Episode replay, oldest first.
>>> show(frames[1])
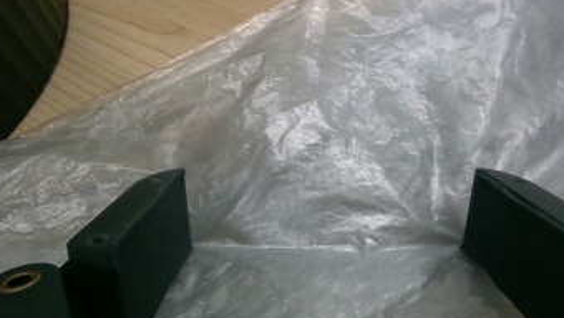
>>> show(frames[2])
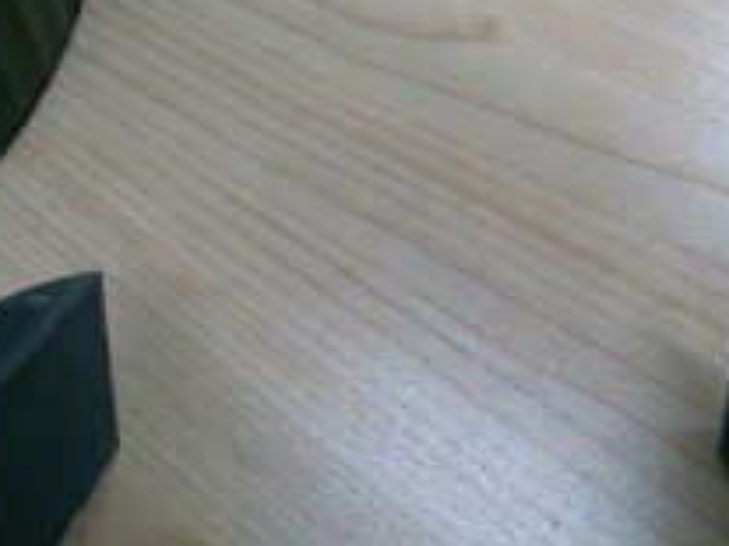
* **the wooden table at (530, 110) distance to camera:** 12.8 cm
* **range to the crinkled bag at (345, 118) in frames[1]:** 12.4 cm
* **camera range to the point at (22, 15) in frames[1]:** 13.0 cm
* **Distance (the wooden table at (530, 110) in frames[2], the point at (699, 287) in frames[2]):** 3.9 cm
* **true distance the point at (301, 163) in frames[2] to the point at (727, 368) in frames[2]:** 7.0 cm
